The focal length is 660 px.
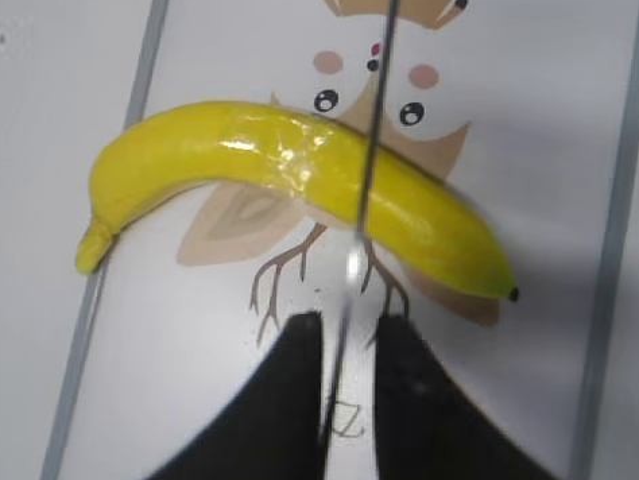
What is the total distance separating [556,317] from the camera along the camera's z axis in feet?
0.86

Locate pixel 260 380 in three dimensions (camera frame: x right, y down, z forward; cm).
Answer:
(-0.8, 2.0, 9.5)

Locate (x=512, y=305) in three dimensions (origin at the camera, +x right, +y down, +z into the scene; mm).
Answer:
(77, 26, 265)

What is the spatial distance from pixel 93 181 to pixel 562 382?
20.3 centimetres

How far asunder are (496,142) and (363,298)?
0.08 m

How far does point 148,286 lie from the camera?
11.28 inches

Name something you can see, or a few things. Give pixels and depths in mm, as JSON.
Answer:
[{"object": "banana", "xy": [243, 150], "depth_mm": 256}]

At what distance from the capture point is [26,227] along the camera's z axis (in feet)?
0.98

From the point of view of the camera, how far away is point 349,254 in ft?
0.90

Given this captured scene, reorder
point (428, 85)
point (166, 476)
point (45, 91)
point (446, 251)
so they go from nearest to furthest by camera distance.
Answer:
1. point (166, 476)
2. point (446, 251)
3. point (428, 85)
4. point (45, 91)

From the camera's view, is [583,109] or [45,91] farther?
[45,91]

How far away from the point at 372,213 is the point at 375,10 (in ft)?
0.29

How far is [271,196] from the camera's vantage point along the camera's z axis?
0.28 meters

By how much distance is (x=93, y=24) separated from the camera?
0.29 metres

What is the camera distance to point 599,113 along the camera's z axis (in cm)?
25.9

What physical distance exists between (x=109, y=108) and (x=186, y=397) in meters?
0.13

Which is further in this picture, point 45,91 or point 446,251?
point 45,91

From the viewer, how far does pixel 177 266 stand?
0.28 m
